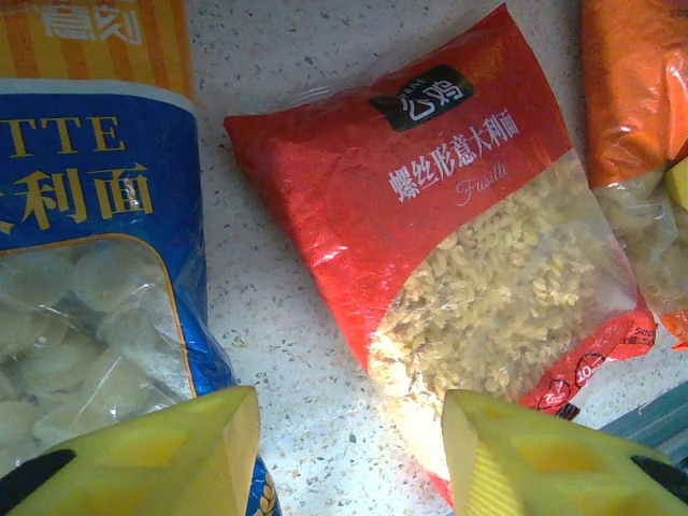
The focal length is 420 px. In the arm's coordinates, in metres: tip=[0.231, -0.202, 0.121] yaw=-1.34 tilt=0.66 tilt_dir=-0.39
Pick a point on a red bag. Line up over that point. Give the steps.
Red bag: at (452, 247)
Where the gripper would land: (253, 342)
Offset right in the picture ≈ 0.079 m
Offset up in the picture ≈ 0.043 m
Picture right, in the arm's axes = (cos(yaw), sin(yaw)) = (cos(-1.34), sin(-1.34)) = (0.229, -0.973)
Picture up, in the arm's axes = (-sin(yaw), cos(yaw)) = (0.973, 0.229)
Move = offset right * picture right + offset up * picture up = 0.079 * (0.229, -0.973) + 0.043 * (0.973, 0.229) = (0.060, -0.067) m
Target = tip + move = (0.231, -0.202) + (0.060, -0.067) = (0.291, -0.269) m
Length of the move = sqrt(0.060^2 + (-0.067)^2) = 0.090 m
Already lined up (within 0.02 m)? 0.090 >= 0.02, so no
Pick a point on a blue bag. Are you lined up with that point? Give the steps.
Blue bag: at (96, 269)
Where the gripper would land: (253, 342)
Offset right in the picture ≈ -0.058 m
Offset up in the picture ≈ 0.032 m
Picture right, in the arm's axes = (cos(yaw), sin(yaw)) = (cos(-1.34), sin(-1.34)) = (0.229, -0.973)
Picture up, in the arm's axes = (-sin(yaw), cos(yaw)) = (0.973, 0.229)
Move = offset right * picture right + offset up * picture up = -0.058 * (0.229, -0.973) + 0.032 * (0.973, 0.229) = (0.018, 0.064) m
Target = tip + move = (0.231, -0.202) + (0.018, 0.064) = (0.249, -0.138) m
Length of the move = sqrt(0.018^2 + 0.064^2) = 0.066 m
Lined up (within 0.02 m)? 0.066 >= 0.02, so no
